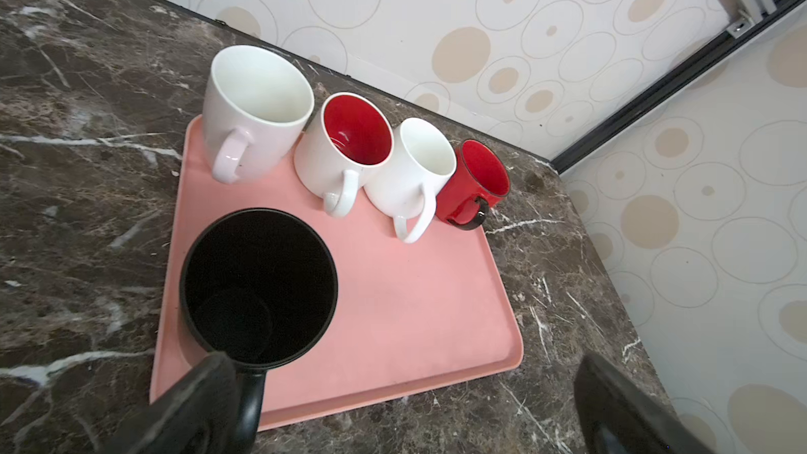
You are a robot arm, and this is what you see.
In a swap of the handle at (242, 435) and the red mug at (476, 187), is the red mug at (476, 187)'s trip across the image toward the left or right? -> Left
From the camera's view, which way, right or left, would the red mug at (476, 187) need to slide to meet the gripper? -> Left
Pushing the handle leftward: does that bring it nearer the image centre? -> No
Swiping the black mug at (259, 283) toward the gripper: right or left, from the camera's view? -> Right
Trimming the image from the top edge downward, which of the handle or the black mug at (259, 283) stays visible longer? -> The handle
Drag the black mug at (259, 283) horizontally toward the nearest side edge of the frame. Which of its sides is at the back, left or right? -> Right
